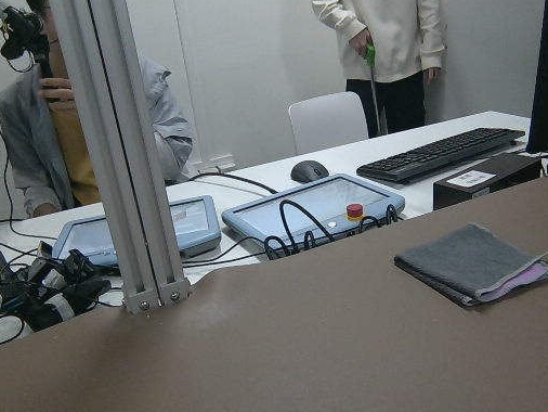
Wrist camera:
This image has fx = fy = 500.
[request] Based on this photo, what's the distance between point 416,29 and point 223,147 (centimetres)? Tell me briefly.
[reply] I'd say 109.6 cm.
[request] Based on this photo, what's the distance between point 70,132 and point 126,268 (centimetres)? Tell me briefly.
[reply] I'd say 95.1 cm.
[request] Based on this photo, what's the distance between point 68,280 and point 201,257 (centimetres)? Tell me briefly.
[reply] I'd say 21.3 cm.
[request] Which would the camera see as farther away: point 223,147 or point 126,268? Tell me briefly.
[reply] Point 223,147 is further away.
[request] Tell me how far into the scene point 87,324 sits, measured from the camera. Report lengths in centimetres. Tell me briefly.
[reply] Somewhere near 53.4 cm.
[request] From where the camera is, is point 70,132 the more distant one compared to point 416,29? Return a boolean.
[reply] False
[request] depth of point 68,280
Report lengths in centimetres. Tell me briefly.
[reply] Roughly 76.9 cm from the viewpoint.
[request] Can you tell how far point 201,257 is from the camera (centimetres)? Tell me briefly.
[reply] Maybe 87.1 cm.
